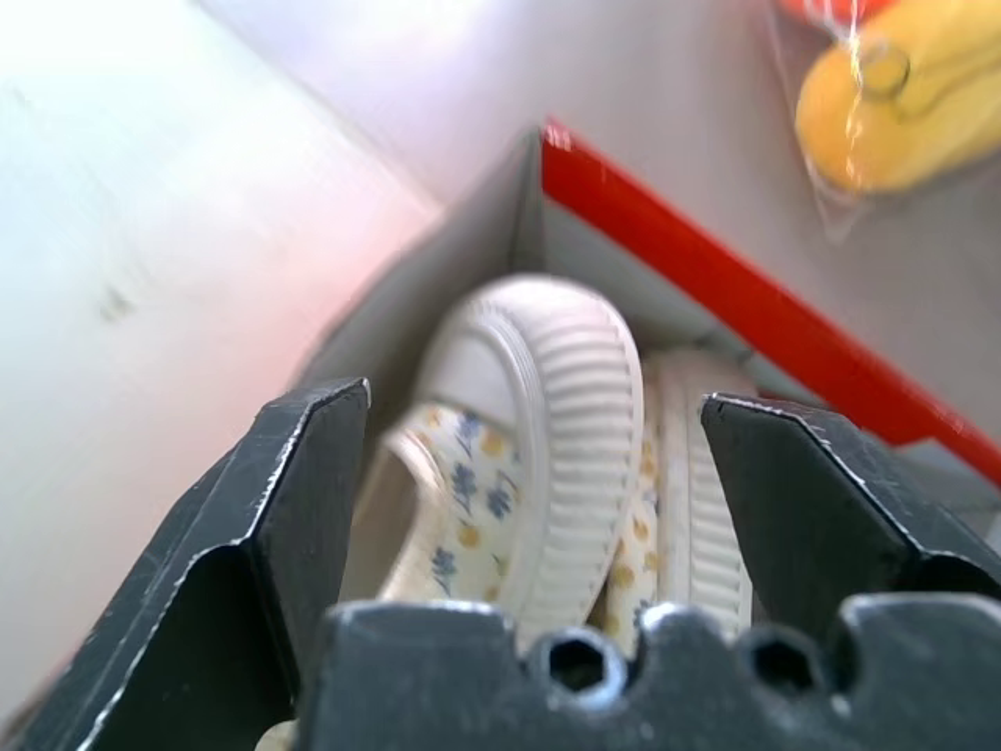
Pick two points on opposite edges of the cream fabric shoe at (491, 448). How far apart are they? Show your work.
Actual size ≈ 5.6 cm
Edges: (397, 424), (635, 486)
Size in the image = √((635 - 397)² + (486 - 424)²) = 246 px
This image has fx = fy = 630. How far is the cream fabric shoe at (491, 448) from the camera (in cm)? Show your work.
Depth = focal length × actual size / size in the image = 630 × 5.6 / 246 = 14.3 cm
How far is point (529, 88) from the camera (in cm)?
22.6
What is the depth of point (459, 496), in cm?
13.7
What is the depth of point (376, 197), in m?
0.214
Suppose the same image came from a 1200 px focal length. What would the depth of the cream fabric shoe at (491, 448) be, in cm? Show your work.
Depth = focal length × actual size / size in the image = 1200 × 5.6 / 246 = 27.3 cm
